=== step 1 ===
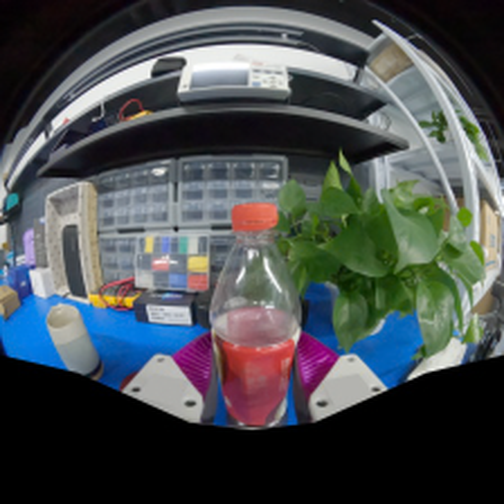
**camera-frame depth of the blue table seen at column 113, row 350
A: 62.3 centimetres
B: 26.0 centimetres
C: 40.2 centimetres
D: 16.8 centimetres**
B

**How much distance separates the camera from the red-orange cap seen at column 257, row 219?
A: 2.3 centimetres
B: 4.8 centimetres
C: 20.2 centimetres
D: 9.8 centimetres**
D

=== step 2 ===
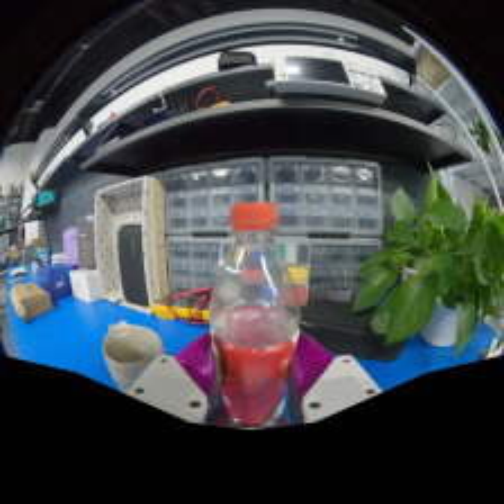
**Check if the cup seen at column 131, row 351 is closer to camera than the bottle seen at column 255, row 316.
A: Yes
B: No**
B

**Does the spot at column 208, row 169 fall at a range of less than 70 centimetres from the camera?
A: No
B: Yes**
B

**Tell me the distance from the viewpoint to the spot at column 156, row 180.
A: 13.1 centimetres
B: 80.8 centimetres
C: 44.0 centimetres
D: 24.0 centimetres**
C

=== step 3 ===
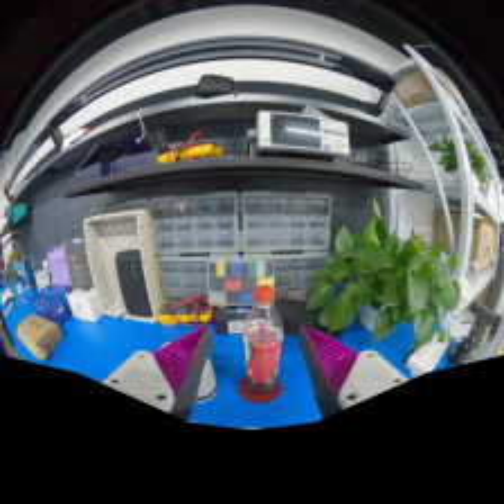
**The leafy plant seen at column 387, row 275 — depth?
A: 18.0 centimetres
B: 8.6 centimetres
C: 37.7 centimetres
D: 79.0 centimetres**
C

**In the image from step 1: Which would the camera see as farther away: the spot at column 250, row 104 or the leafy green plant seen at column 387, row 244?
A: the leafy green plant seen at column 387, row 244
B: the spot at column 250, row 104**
B

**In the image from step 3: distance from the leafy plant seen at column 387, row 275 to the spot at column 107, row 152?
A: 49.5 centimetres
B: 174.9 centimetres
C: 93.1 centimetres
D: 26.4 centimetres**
C

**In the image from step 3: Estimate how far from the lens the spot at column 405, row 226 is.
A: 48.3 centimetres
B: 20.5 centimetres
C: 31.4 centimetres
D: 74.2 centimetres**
D

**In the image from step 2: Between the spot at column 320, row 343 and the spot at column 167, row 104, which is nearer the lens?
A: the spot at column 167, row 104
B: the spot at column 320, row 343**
B

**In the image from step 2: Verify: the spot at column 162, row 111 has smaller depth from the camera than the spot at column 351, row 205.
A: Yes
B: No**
B

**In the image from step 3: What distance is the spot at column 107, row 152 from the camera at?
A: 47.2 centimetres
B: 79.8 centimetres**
A

